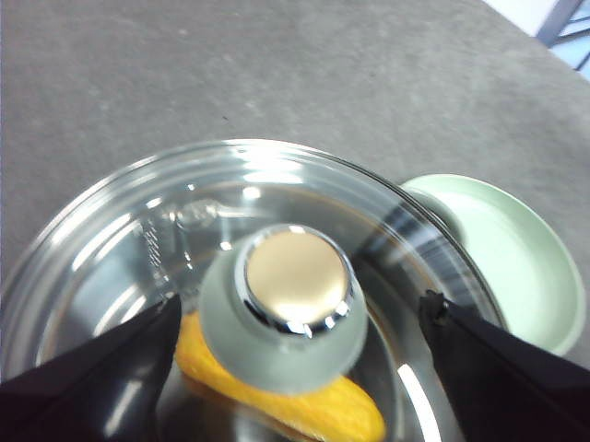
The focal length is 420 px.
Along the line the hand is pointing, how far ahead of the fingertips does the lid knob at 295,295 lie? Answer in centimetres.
Around 1.7 centimetres.
